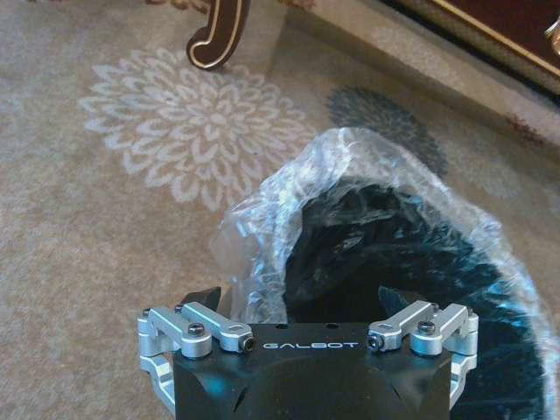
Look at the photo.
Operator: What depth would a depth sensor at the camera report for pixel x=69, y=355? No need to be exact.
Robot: 353 millimeters
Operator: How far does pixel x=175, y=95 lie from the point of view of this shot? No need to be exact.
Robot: 660 millimeters
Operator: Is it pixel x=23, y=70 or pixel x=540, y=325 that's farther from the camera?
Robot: pixel x=23, y=70
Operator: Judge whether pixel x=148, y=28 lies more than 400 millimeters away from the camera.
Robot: yes
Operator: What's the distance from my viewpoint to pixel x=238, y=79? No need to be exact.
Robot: 778 millimeters
